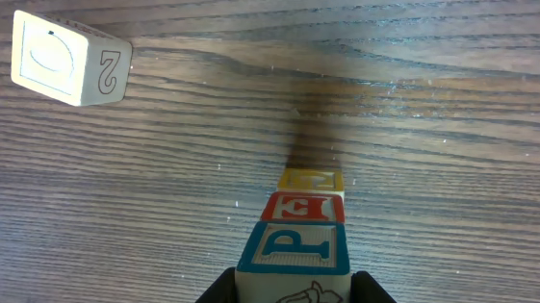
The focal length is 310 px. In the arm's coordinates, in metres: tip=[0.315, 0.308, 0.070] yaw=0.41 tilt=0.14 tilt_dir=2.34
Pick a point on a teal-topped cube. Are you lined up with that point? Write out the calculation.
Teal-topped cube: at (292, 246)
Spot straight below the gripper: (304, 286)
Error right in the image ≈ -0.004 m
Error up in the image ≈ 0.014 m
Image right, in the arm's axes = (cos(yaw), sin(yaw)) = (cos(0.41), sin(0.41)) = (0.917, 0.399)
Image up, in the arm's axes = (-sin(yaw), cos(yaw)) = (-0.399, 0.917)
Move = error right * image right + error up * image up = -0.004 * (0.917, 0.399) + 0.014 * (-0.399, 0.917) = (-0.009, 0.011) m
New position = tip + move = (0.315, 0.308) + (-0.009, 0.011) = (0.306, 0.319) m
Length of the move = sqrt((-0.009)^2 + 0.011^2) = 0.014 m
Lined up (within 0.02 m)? 0.014 < 0.02, so yes
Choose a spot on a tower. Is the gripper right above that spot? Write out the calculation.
Tower: at (302, 206)
Spot straight below the gripper: (304, 286)
Error right in the image ≈ -0.003 m
Error up in the image ≈ 0.013 m
Image right, in the arm's axes = (cos(yaw), sin(yaw)) = (cos(0.41), sin(0.41)) = (0.917, 0.399)
Image up, in the arm's axes = (-sin(yaw), cos(yaw)) = (-0.399, 0.917)
Move = error right * image right + error up * image up = -0.003 * (0.917, 0.399) + 0.013 * (-0.399, 0.917) = (-0.008, 0.011) m
New position = tip + move = (0.315, 0.308) + (-0.008, 0.011) = (0.307, 0.319) m
Length of the move = sqrt((-0.008)^2 + 0.011^2) = 0.014 m
Lined up (within 0.02 m)? 0.014 < 0.02, so yes
